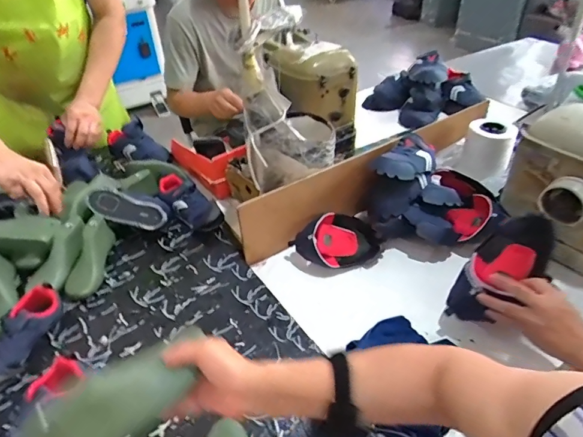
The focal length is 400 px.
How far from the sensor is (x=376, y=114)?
1.54 meters

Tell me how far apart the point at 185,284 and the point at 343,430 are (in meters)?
0.49

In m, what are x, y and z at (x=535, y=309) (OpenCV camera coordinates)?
(0.381, 0.142, 0.624)

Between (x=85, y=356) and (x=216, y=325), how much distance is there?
0.23 metres

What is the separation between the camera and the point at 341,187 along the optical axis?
89.3 centimetres

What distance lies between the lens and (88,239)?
0.85 meters

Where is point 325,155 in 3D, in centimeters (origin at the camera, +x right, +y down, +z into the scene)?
(7.6, -13.9, 87.8)

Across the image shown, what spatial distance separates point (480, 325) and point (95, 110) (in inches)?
43.88

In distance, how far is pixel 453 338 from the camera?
72.7 centimetres

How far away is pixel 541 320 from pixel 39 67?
4.169 feet

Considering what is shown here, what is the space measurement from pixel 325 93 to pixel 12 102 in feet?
2.88

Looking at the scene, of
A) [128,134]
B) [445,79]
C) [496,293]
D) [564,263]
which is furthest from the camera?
[445,79]

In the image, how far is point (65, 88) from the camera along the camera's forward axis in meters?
1.13

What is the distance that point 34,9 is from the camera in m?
0.95

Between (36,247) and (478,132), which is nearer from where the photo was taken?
(36,247)

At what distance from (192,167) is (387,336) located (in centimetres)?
68.1

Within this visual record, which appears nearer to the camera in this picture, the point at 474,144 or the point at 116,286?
the point at 116,286

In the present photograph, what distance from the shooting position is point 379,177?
871 mm

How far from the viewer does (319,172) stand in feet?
2.88

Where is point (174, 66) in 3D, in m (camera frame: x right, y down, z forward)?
(-0.413, -0.536, 1.409)

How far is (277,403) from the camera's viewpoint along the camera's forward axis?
41.5 centimetres

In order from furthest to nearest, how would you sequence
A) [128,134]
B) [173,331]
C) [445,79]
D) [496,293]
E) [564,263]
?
[445,79]
[128,134]
[564,263]
[173,331]
[496,293]

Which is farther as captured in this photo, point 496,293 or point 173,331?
point 173,331
